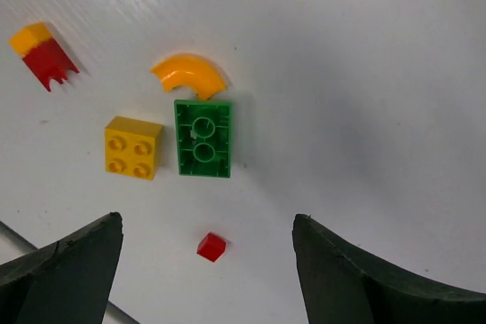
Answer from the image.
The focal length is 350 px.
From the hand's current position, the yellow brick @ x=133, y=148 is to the left.
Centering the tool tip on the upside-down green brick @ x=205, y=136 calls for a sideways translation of 0.3 cm to the left.
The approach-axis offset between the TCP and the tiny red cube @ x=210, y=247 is 4.7 cm.
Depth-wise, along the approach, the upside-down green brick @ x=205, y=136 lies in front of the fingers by 6.5 cm.
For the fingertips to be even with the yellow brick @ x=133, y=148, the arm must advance 6.7 cm.
